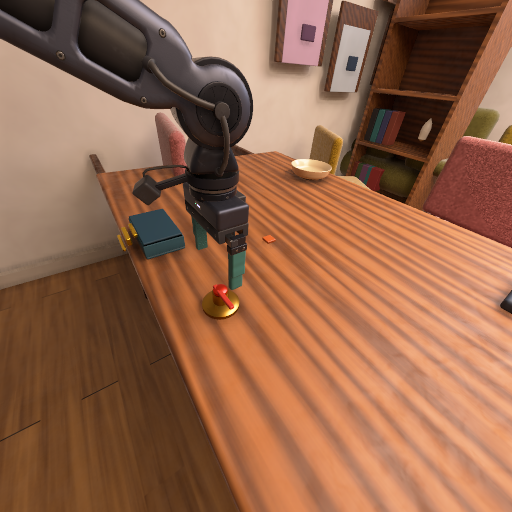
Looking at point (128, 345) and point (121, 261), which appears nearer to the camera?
point (128, 345)

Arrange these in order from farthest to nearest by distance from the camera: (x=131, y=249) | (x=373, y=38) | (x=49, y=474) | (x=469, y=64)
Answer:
(x=373, y=38) → (x=469, y=64) → (x=49, y=474) → (x=131, y=249)

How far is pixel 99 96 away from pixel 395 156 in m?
2.64

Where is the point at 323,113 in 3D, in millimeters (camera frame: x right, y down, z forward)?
(626, -1322, 2181)

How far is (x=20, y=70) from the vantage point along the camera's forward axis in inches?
42.03

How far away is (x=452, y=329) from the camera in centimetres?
47.4

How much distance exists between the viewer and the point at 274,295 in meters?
0.52

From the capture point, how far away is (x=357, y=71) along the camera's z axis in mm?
2010

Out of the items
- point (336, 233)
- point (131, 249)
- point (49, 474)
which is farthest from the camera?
point (49, 474)

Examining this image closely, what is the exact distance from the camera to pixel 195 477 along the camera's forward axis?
0.83 meters

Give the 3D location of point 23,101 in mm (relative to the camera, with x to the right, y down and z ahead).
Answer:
(-1109, -737, 1121)

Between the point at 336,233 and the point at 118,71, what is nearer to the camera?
the point at 118,71

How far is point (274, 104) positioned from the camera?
1.86 m

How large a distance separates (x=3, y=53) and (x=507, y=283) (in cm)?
201.6

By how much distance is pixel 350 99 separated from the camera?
2.28m

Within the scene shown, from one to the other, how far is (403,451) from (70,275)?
190.3 cm

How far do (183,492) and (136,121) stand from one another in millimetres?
1786

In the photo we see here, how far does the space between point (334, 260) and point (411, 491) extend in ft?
1.45

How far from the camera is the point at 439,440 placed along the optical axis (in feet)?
1.06

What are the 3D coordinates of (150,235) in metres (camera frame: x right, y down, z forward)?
(-0.263, -0.051, 0.586)

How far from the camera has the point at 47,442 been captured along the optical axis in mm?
880

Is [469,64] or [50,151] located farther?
[469,64]

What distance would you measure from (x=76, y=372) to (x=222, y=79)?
4.480ft
